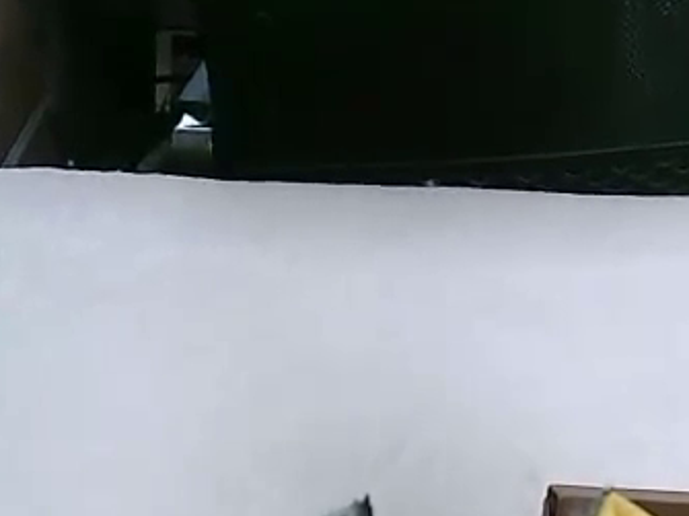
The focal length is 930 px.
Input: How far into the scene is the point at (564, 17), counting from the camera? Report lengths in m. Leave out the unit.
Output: 0.564
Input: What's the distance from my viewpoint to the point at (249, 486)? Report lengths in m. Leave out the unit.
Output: 0.297
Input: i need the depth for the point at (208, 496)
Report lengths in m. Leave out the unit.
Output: 0.295
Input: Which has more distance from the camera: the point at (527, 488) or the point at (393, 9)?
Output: point at (393, 9)
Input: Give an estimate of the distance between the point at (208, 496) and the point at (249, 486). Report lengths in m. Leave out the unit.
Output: 0.013
